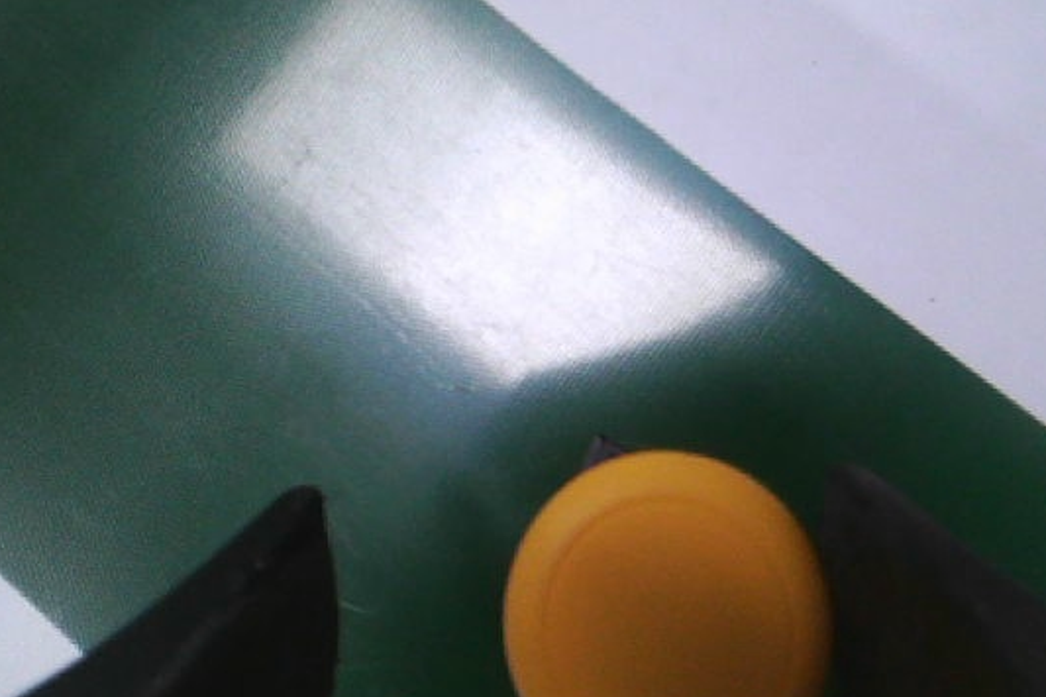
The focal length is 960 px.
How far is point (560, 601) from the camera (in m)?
0.110
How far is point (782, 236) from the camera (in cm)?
18.9
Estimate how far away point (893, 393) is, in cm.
18.4
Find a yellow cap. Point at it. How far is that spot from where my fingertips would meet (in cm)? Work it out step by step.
Where the fingertips would meet: at (591, 554), depth ≈ 11.7 cm
Yellow cap: at (668, 613), depth ≈ 10.8 cm
Forward = object depth - fingertip depth = 10.8 - 11.7 = -0.9 cm
Right of the fingertips ≈ 0.8 cm
Down from the fingertips ≈ 0.4 cm
Total distance = √(forward² + right² + down²) = √((-0.9)² + 0.8² + 0.4²) = 1.3 cm
